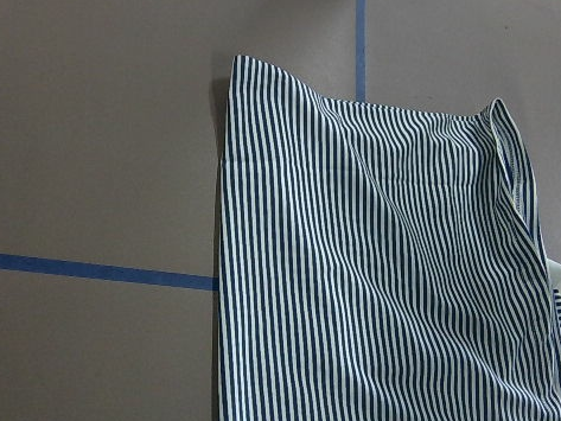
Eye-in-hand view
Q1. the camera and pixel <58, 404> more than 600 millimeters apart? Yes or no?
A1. No.

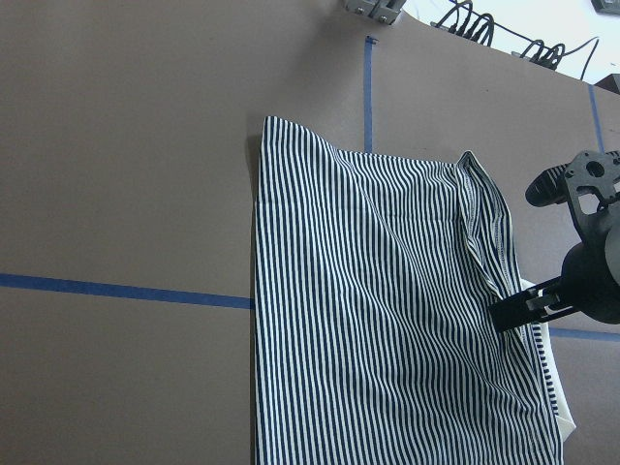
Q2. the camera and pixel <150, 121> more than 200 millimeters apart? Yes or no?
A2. Yes.

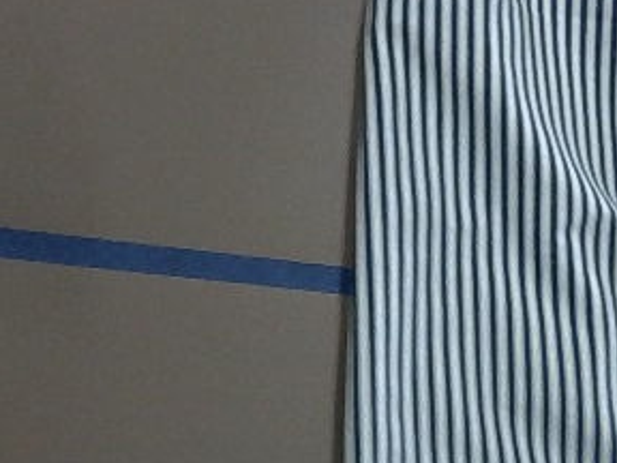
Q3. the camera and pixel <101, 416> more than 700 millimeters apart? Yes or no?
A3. No.

